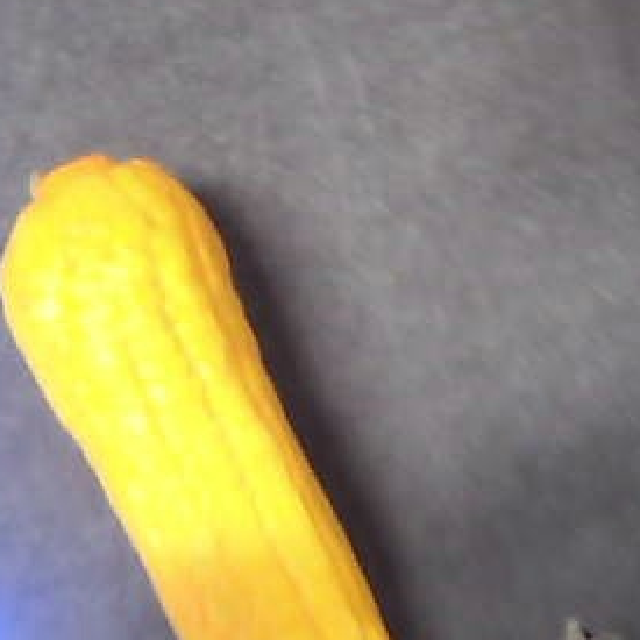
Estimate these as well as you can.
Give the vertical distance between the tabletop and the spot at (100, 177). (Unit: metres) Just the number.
0.031
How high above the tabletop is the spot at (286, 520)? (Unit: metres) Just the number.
0.031
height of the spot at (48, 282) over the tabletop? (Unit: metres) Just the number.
0.034
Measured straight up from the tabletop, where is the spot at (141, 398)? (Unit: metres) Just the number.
0.033
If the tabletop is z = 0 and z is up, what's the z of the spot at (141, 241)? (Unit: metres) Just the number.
0.033
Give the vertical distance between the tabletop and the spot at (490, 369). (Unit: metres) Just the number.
0.000
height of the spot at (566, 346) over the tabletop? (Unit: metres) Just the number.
0.000
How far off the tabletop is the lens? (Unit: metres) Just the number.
0.224
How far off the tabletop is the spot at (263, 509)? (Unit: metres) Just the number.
0.031
